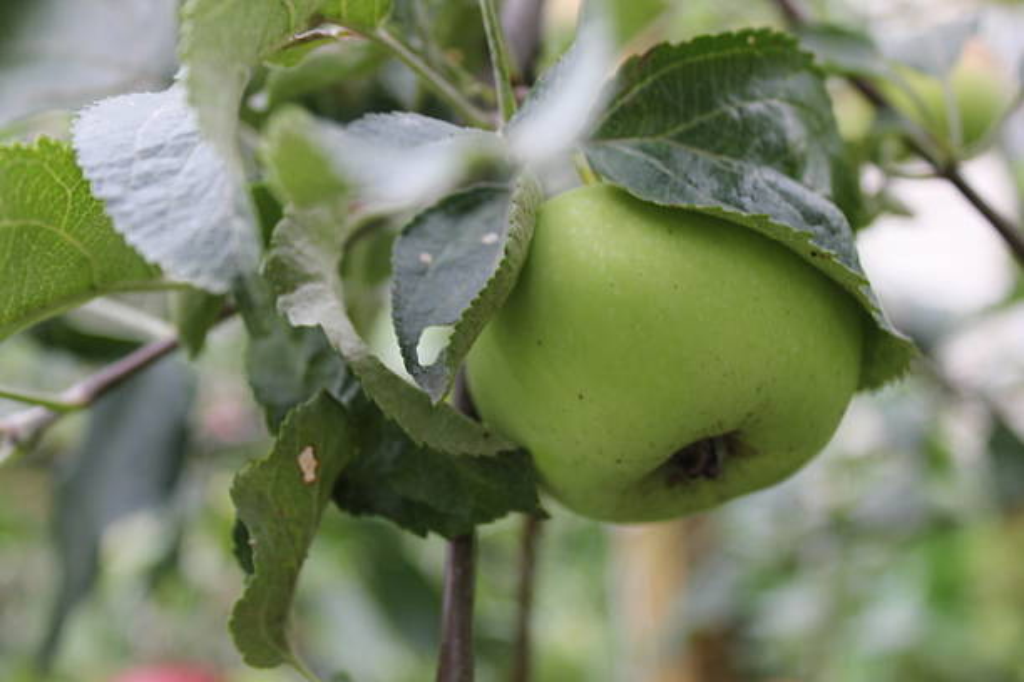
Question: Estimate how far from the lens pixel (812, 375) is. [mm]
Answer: 311

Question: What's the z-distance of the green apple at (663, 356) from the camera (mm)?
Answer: 296

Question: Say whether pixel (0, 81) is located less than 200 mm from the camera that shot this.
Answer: no

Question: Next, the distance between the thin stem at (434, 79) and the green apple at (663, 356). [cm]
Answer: 7.2

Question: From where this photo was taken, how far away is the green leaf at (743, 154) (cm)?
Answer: 31.3

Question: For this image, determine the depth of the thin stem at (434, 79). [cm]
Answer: 32.4

